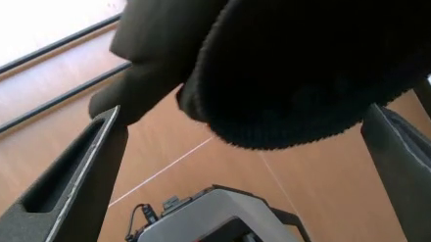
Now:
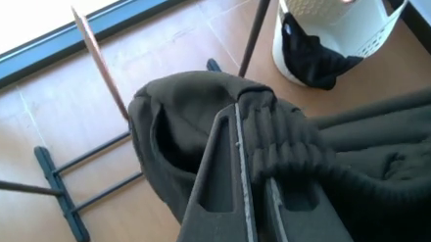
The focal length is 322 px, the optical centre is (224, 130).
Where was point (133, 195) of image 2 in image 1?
[32, 134]
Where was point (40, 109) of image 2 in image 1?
out of view
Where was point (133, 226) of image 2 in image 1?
[30, 173]
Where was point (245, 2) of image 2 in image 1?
out of view
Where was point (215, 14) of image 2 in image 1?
out of view
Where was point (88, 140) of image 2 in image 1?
out of view
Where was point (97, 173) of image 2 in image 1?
out of view
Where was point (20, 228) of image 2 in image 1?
out of view
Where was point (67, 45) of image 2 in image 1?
out of view
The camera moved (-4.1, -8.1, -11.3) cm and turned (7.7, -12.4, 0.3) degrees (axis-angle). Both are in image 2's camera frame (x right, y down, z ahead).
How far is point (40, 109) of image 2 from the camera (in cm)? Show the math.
Match in image 1: out of view, so can't triangulate
Depth ≈ 126.4 cm
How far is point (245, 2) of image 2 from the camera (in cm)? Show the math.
Match in image 1: out of view, so can't triangulate
Depth ≈ 151.5 cm
